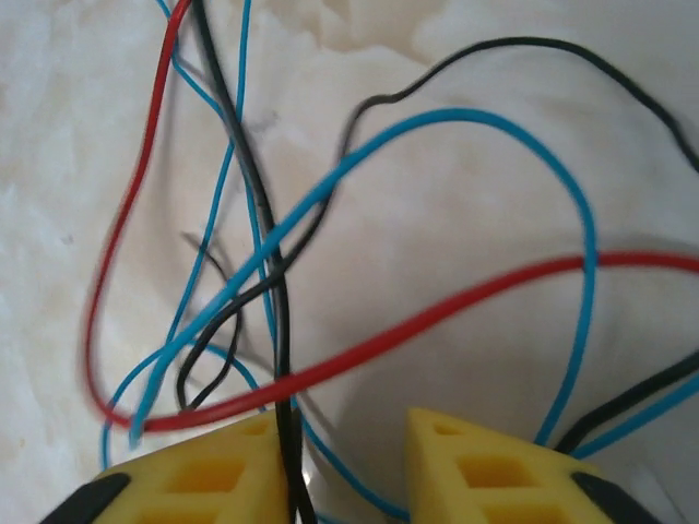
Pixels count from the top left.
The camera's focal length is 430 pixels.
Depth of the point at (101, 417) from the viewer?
5.1 inches.

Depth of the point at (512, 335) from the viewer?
3.6 inches.

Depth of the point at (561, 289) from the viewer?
3.6 inches.

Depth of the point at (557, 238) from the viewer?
3.6 inches.

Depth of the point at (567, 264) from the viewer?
3.6 inches.

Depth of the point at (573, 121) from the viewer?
3.8 inches.

